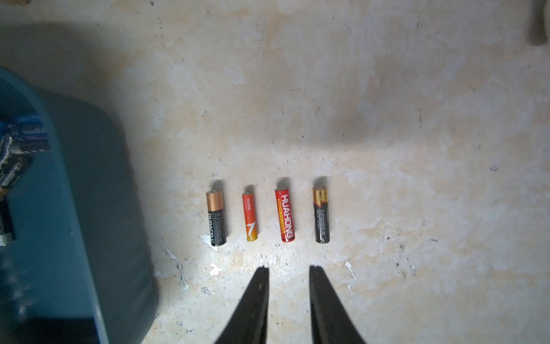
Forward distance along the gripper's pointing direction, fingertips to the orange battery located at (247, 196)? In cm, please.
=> 8.8 cm
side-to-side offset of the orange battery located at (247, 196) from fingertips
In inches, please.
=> 1.4 in to the left
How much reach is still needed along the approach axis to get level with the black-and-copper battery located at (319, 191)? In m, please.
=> 0.088 m
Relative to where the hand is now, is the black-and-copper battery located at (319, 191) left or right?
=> right
